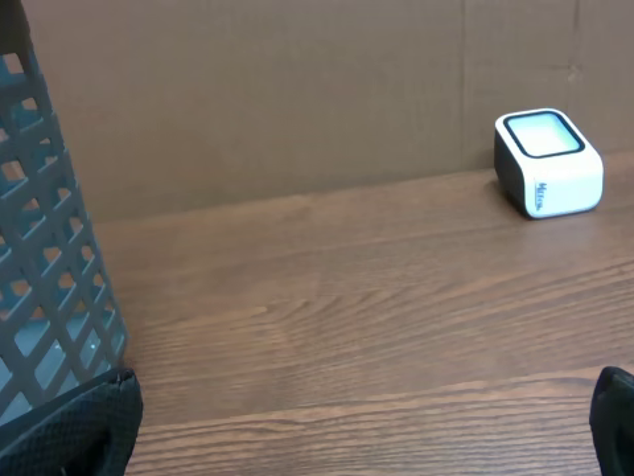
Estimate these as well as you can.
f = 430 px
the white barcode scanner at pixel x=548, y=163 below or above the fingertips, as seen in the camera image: above
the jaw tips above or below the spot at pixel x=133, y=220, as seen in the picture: below
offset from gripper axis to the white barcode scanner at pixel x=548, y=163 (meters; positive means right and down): (0.206, 0.058)
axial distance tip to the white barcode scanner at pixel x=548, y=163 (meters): 0.385
